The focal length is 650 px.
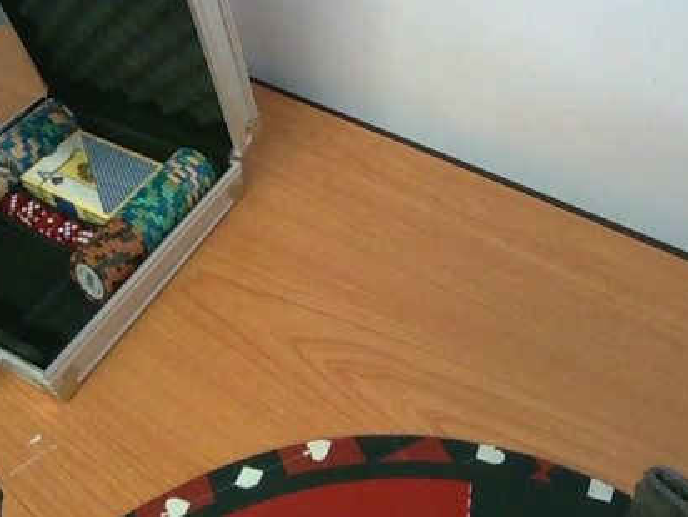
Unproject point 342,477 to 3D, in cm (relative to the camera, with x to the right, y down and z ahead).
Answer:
(-0.1, 12.0, 35.7)

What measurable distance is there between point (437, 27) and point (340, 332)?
22.4 centimetres

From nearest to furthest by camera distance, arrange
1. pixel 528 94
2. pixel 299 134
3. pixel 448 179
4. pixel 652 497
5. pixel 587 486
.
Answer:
pixel 652 497 → pixel 587 486 → pixel 528 94 → pixel 448 179 → pixel 299 134

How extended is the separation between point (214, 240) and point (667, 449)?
1.034 ft

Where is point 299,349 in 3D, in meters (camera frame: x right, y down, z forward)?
(-0.029, 0.057, 0.412)

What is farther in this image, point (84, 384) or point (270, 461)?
point (84, 384)

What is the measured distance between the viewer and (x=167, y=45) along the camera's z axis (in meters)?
0.430

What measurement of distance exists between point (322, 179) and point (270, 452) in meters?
0.224

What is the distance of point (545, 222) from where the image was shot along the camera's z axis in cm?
47.3

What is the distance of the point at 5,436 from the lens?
379mm

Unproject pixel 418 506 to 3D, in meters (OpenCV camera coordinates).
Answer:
(0.039, 0.131, 0.346)

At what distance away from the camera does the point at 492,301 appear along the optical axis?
431 millimetres

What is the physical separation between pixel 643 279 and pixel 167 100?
359 mm

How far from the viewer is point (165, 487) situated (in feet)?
1.169

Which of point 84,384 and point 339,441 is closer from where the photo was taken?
point 339,441

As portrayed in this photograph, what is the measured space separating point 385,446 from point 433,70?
0.909 ft

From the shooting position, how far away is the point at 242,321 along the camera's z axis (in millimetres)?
427

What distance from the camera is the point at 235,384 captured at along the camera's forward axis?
0.397 meters

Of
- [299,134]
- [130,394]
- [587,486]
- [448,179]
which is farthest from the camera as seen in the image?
[299,134]

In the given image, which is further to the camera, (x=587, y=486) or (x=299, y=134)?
(x=299, y=134)

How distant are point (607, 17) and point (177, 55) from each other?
269mm

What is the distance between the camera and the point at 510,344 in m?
0.410

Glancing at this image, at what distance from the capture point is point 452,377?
396 mm
